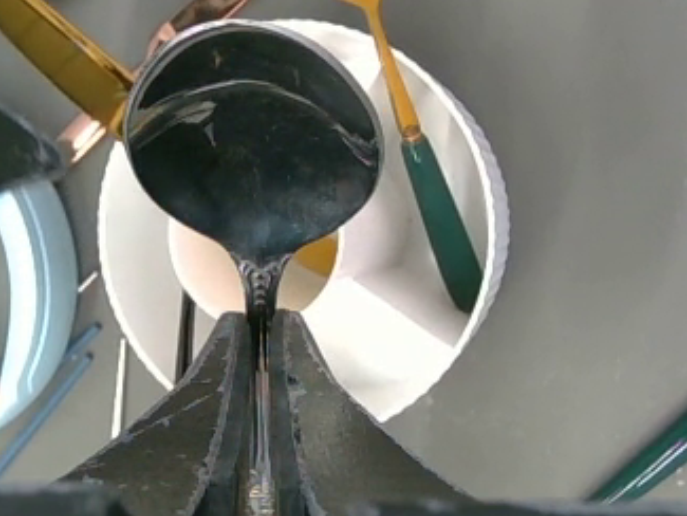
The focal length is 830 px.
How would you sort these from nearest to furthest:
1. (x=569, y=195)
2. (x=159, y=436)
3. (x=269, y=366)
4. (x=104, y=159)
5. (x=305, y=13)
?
(x=159, y=436) → (x=269, y=366) → (x=569, y=195) → (x=305, y=13) → (x=104, y=159)

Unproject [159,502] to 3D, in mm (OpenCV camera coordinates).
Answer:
(-15, 20, 69)

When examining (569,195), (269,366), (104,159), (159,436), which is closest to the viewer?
(159,436)

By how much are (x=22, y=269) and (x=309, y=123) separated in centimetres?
29.5

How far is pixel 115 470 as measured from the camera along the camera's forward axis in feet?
0.257

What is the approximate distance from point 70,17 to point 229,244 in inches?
13.11

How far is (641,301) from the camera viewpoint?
35.0 centimetres

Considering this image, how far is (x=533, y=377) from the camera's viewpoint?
36.5 centimetres

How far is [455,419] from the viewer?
376mm

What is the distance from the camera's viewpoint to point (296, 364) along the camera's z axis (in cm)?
11.5

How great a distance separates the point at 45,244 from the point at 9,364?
0.200ft

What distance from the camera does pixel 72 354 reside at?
16.97 inches

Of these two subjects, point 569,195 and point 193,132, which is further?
point 569,195

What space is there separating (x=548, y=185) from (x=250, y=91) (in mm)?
245

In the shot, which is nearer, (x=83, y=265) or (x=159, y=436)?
(x=159, y=436)

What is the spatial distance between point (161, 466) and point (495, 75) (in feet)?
1.008

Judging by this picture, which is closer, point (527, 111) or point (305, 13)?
point (527, 111)

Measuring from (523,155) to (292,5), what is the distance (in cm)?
12.7

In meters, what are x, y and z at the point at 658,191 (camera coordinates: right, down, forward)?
(0.128, -0.027, 0.345)

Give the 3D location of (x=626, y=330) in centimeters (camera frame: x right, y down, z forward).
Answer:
(11.6, 3.0, 35.2)

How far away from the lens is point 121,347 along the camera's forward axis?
421mm

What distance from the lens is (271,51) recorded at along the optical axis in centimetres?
13.4

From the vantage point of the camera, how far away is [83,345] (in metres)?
0.429
